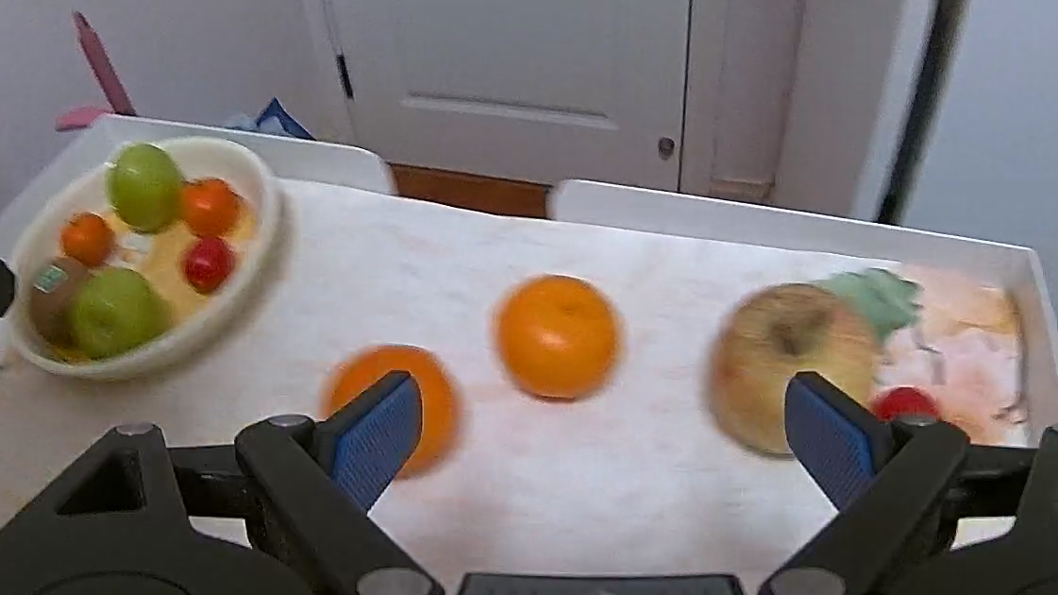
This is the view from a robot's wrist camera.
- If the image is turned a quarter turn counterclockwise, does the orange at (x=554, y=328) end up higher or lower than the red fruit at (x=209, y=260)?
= higher
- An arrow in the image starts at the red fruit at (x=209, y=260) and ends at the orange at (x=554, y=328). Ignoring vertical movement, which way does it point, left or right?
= right
